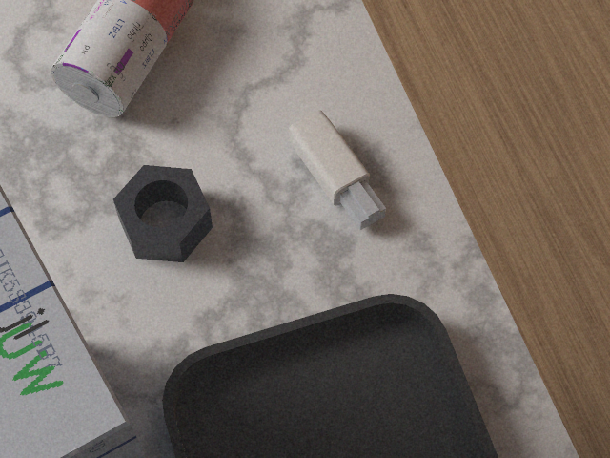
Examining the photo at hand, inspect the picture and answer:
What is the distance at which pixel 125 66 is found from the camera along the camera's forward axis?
1.491 ft

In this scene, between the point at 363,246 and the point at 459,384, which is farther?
the point at 363,246

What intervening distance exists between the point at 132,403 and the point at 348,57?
17.2 cm

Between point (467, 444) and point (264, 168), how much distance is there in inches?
5.35

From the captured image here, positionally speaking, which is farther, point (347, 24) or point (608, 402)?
point (347, 24)

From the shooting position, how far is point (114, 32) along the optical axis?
1.492 ft

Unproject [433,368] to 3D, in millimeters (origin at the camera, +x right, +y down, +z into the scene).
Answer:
(47, 51, 425)

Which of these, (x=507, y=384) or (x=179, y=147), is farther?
(x=179, y=147)

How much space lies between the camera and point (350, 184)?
44.7cm

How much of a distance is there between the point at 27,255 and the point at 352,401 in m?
0.181

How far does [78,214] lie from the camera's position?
1.495ft

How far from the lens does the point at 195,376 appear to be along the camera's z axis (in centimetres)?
42.3

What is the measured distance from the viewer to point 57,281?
0.443 metres

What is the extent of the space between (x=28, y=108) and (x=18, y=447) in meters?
0.254

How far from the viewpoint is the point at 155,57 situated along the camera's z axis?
18.53 inches

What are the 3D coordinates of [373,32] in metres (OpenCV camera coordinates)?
(0.029, -0.084, 0.495)

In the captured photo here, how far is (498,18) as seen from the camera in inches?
14.10
